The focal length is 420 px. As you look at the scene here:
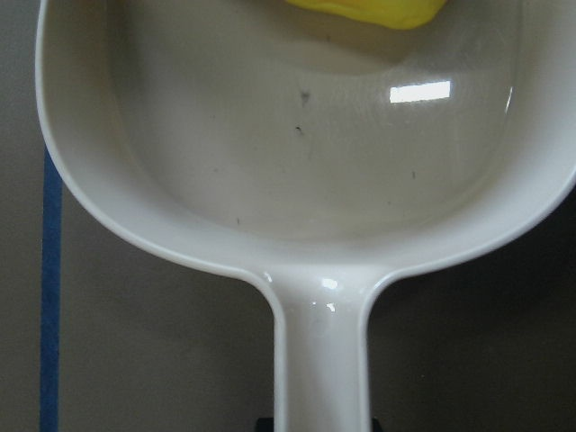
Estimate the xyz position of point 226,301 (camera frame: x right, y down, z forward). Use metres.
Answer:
(-0.031, 0.041, 0.210)

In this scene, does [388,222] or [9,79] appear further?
[9,79]

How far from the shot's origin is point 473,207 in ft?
0.62

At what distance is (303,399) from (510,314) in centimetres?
12.3

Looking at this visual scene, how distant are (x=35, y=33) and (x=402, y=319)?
9.46 inches

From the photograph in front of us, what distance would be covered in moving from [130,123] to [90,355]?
0.12m

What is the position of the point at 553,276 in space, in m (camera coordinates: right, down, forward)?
(0.128, 0.028, 0.202)

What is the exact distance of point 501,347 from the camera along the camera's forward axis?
202 millimetres

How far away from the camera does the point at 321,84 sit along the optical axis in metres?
0.20

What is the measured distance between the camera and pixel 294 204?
203mm

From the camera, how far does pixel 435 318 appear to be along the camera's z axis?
0.669 ft

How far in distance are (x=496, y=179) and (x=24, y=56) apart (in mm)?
247

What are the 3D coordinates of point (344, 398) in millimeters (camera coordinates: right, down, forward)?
(18, 58, 135)

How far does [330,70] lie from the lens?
20.5 cm

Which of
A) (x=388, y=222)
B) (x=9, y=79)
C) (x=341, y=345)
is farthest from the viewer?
(x=9, y=79)

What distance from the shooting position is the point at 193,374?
0.21 meters

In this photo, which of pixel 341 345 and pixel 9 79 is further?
pixel 9 79

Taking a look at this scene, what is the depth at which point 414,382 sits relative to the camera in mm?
203

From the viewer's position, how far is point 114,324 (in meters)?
0.21

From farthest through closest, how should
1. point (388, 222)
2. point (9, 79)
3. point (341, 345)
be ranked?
point (9, 79) > point (388, 222) > point (341, 345)

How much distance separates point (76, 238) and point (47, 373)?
0.07m

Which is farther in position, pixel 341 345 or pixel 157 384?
pixel 157 384

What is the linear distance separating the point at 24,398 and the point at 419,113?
0.803 feet
